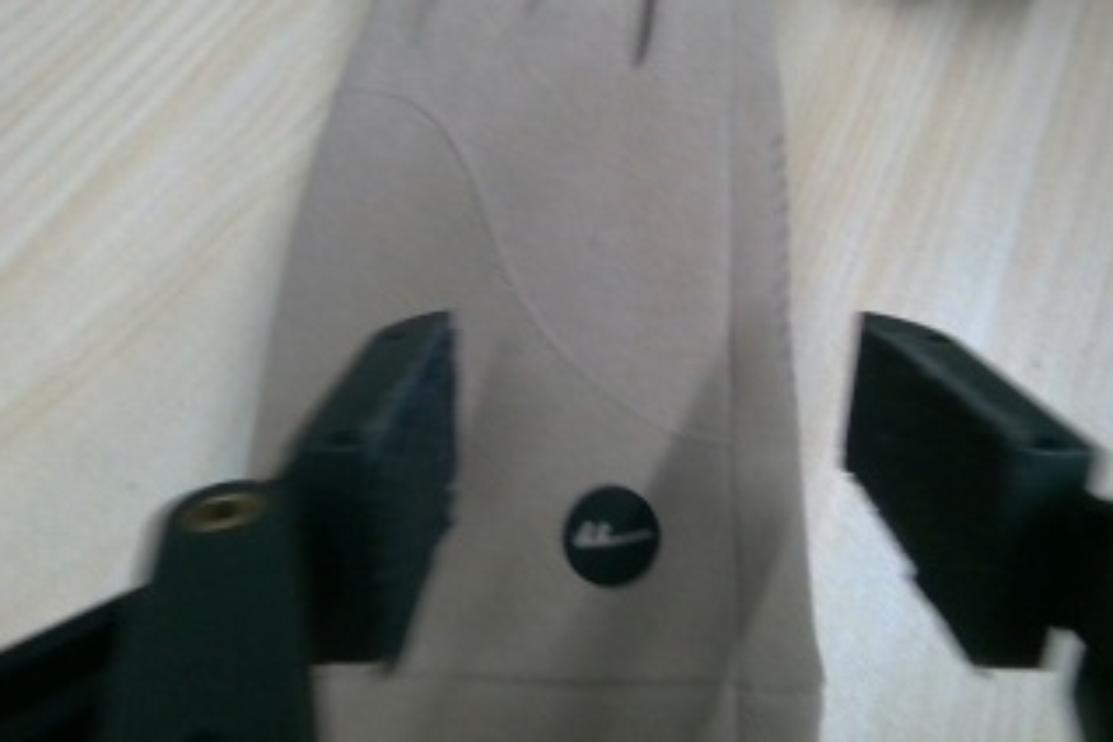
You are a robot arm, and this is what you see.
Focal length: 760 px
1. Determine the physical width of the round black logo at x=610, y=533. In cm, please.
About 1.7 centimetres.
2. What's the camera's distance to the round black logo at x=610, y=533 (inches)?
About 5.3 inches.
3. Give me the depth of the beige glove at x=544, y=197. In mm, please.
About 170 millimetres.
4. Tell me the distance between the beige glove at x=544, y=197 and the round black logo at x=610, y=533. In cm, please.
About 7.5 centimetres.
